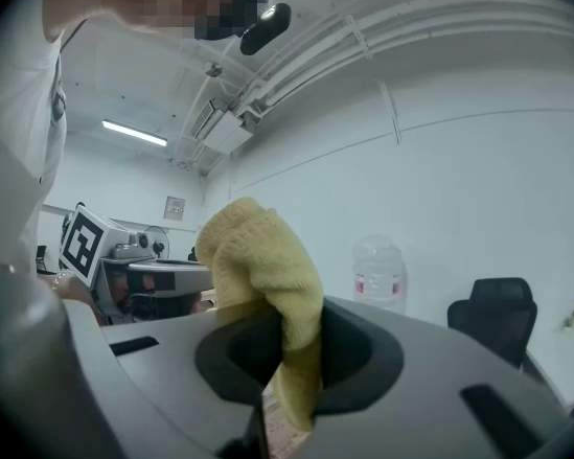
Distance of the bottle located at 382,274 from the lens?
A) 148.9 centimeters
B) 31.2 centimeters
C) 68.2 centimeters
C
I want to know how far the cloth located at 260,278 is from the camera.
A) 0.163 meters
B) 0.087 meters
B
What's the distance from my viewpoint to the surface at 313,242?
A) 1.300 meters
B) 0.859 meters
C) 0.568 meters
A
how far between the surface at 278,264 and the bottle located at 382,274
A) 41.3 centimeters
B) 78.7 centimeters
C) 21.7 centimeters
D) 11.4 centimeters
B
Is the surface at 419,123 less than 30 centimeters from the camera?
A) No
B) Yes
A
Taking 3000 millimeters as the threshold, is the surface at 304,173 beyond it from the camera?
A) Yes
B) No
B
